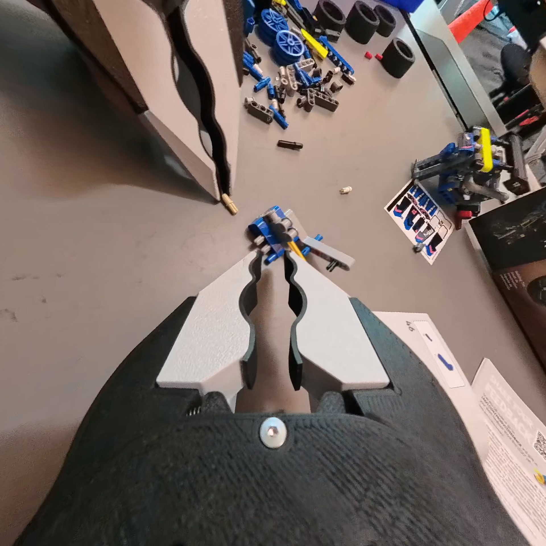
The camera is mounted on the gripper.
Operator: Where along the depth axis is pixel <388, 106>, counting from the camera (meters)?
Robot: 0.305m
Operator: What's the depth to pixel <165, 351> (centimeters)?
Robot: 7.1cm
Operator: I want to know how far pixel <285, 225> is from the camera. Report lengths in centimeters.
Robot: 15.2cm
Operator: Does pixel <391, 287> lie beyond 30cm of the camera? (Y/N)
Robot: N
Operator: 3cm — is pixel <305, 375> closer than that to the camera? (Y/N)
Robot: N
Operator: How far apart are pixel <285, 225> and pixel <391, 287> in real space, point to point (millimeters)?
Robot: 126mm
